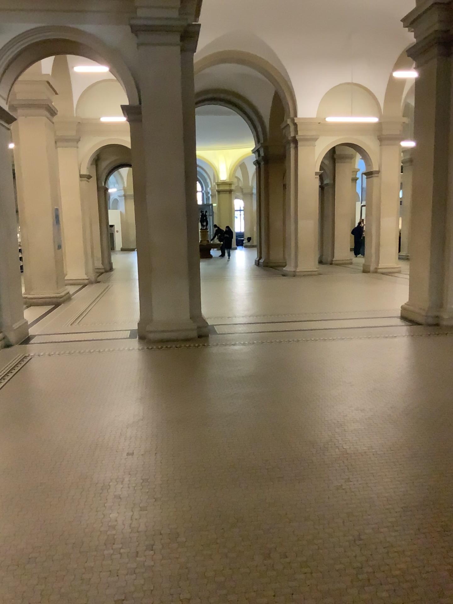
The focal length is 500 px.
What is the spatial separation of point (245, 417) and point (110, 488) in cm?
135

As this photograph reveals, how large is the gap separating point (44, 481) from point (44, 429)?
2.73 feet

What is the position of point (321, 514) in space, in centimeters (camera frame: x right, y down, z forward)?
(51, 117, 267)

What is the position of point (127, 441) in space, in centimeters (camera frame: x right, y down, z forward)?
(-71, 106, 363)

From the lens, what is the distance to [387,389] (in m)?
4.55

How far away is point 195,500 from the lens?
2.84 m

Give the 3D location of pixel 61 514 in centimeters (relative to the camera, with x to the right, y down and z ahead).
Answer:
(-89, 119, 272)

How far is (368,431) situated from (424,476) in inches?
26.8

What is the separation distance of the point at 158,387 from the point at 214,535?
2.36m

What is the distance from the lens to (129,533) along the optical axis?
2.54 metres

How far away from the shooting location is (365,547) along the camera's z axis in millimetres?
2402

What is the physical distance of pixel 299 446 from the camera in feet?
11.5

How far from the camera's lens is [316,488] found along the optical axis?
2.93 meters

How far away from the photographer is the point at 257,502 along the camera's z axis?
280cm

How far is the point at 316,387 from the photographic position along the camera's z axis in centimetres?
468

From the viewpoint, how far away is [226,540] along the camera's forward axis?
2.48 metres
